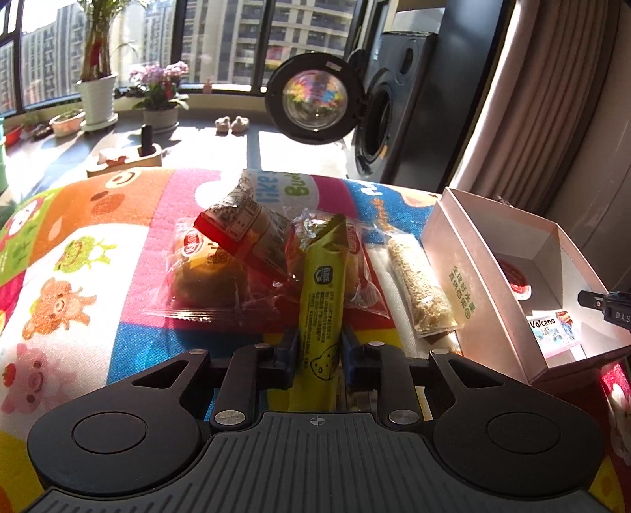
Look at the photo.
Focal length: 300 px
**Check whether the distance from the camera to the spot at pixel (374, 51) is below 200 cm.**
Yes

**Quick one: how much further out is the spot at pixel (367, 234) than the spot at pixel (208, 344)?**
11.6 cm

**Check if the spot at pixel (74, 359) is closer to camera than the spot at pixel (485, 100).**
Yes

**Compare the spot at pixel (283, 107) with the spot at pixel (314, 367): which one is closer to the camera?**
The spot at pixel (314, 367)

**Distance between the spot at pixel (74, 359) and the spot at pixel (374, 51) please**
175.0 cm

